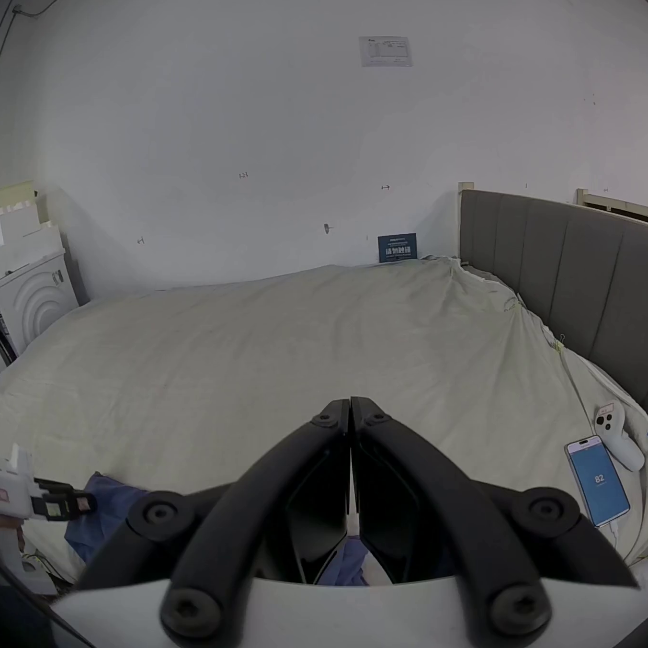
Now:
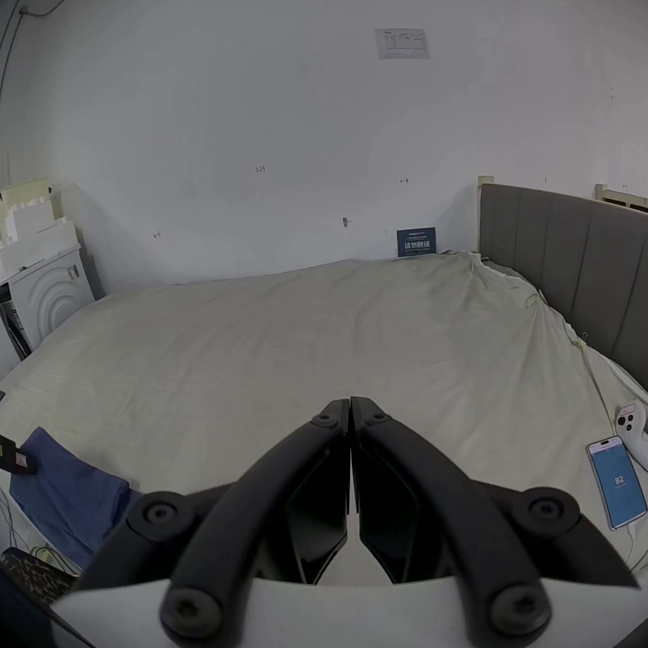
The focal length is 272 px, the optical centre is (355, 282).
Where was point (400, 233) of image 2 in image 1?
[381, 239]
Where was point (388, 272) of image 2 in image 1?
[369, 277]
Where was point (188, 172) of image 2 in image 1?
[173, 178]
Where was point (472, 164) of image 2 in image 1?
[453, 170]
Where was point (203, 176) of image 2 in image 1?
[187, 182]
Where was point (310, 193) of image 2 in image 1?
[292, 199]
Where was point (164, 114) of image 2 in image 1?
[150, 119]
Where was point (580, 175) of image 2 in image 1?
[562, 179]
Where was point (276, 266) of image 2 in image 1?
[259, 271]
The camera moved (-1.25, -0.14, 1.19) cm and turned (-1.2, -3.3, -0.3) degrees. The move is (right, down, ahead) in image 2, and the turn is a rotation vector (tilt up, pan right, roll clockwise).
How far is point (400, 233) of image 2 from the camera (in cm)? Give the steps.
Match in image 1: (381, 239)
Lens distortion: small
With the camera's turn undone = (381, 239) rotated by (1.2, 3.3, 0.3) degrees = (397, 233)
Shift in x = 397 - 400 = -3 px, too small to triangulate
Estimated depth ~ 119.9 cm
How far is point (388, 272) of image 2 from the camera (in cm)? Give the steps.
Match in image 1: (369, 277)
Lens distortion: small
With the camera's turn undone = (369, 277) rotated by (1.2, 3.3, 0.3) degrees = (385, 271)
Shift in x = 385 - 388 = -3 px, too small to triangulate
Estimated depth ~ 101.6 cm
